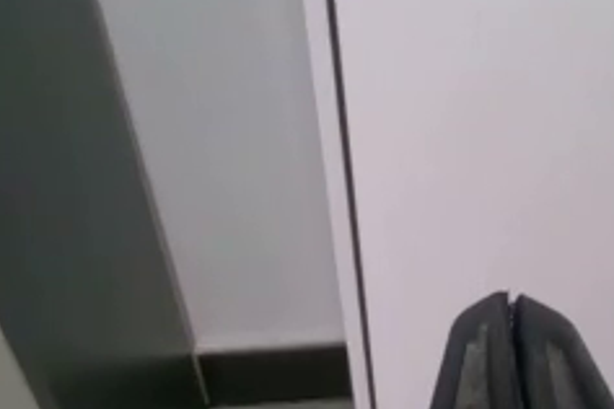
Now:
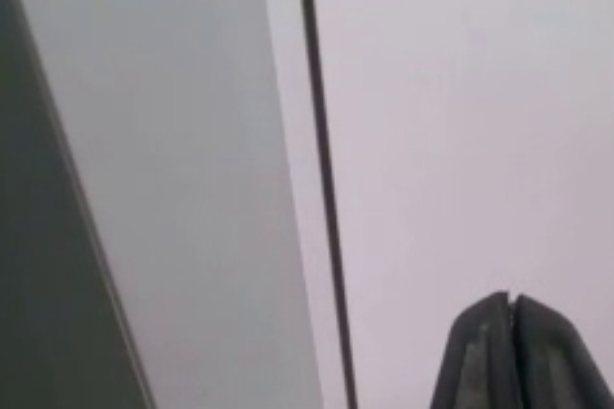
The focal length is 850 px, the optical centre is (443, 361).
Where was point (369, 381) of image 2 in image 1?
[368, 209]
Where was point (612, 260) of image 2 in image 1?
[552, 101]
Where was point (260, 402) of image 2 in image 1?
[279, 311]
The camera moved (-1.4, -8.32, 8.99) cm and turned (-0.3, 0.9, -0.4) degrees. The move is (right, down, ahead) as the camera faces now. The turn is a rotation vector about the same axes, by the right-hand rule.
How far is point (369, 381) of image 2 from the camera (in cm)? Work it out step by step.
Same point in image 1: (368, 209)
Lens distortion: small
Corrected for the turn = (368, 209) rotated by (0.3, -0.9, 0.4) degrees = (356, 204)
Disparity in y = 204 - 381 = -177 px
Pixels from centre = 204 - 361 = -157 px
Depth = (focal length * move down - pixels from centre * move ahead) / disparity = (850 * (-8.32) - (-157) * 8.99) / (-177) = (-7072 - (-1411.43)) / (-177) = -5660.57 / (-177) = 32.0 cm
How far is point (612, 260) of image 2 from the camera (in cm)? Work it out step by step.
Same point in image 1: (552, 101)
Lens distortion: small
Corrected for the turn = (552, 101) rotated by (0.3, -0.9, 0.4) degrees = (540, 97)
Disparity in y = 97 - 260 = -163 px
Pixels from centre = 97 - 361 = -264 px
Depth = (focal length * move down - pixels from centre * move ahead) / disparity = (850 * (-8.32) - (-264) * 8.99) / (-163) = (-7072 - (-2373.36)) / (-163) = -4698.64 / (-163) = 28.8 cm
